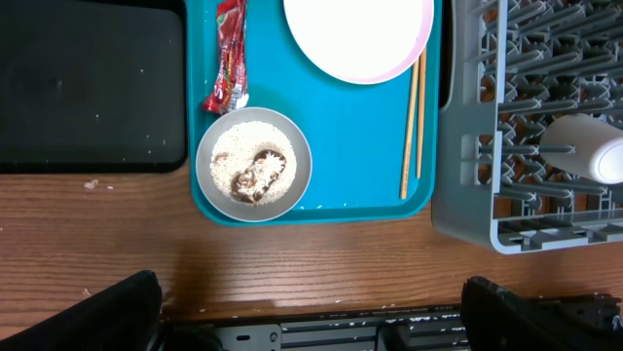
Query: To pick up the bowl at <243, 213>, how wide is it across (mm)? Tell me briefly.
Result: About 122 millimeters across.
Query: Tell me how far into the scene the bowl at <243, 213> sits, measured from the camera. Measure in mm. Tell me briefly.
Result: Around 338 millimeters.
Query: Roughly how far is the bowl at <243, 213> from the teal tray at <348, 116> in the actual scene (mm)? Tell me briefly.
Result: It comes to 174 millimeters.
